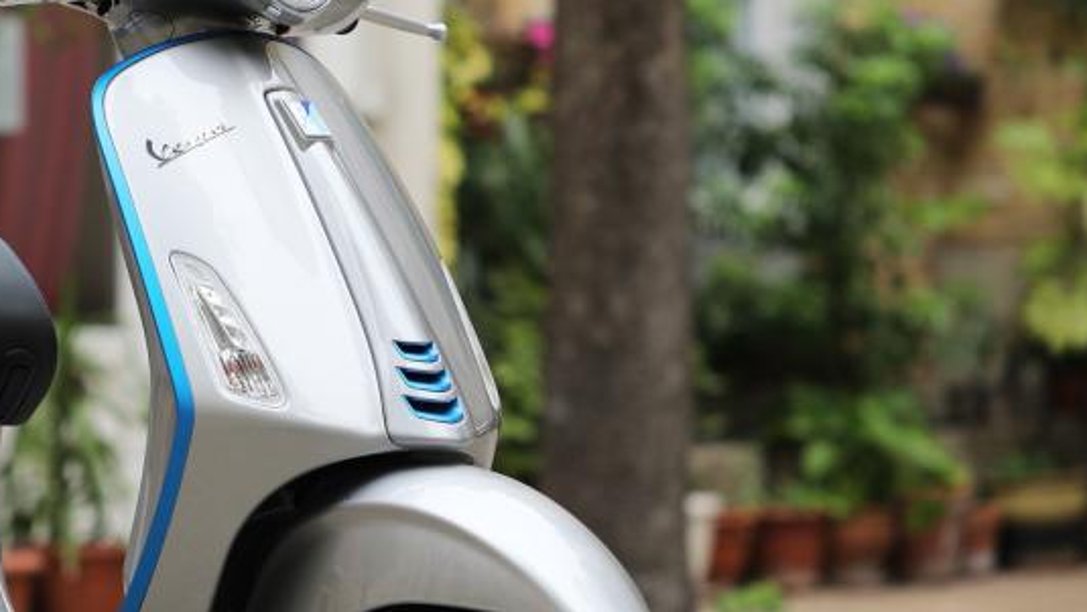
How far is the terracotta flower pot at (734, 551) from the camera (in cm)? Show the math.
Edge pixels: (739, 507), (726, 586)
Real size ~ 31.7 cm
Size in the image = sqrt((739 - 726)**2 + (586 - 507)**2) = 80 px
Focal length ~ 3270 px
Depth = focal length * real size / size in the image = 3270 * 31.7 / 80 = 1295.7 cm
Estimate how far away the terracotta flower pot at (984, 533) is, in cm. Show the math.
Edge pixels: (985, 500), (978, 576)
Real size ~ 32.4 cm
Size in the image = sqrt((985 - 978)**2 + (576 - 500)**2) = 76 px
Depth = focal length * real size / size in the image = 3270 * 32.4 / 76 = 1394.1 cm
